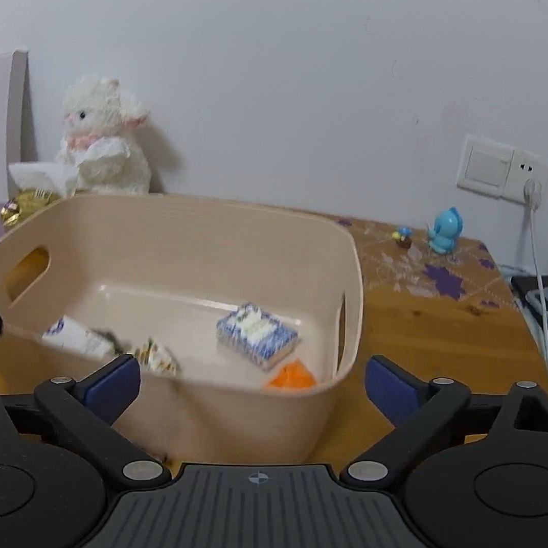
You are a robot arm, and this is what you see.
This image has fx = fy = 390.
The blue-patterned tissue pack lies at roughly 34.9 centimeters from the camera.
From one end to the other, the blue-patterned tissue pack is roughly 6.6 centimeters.
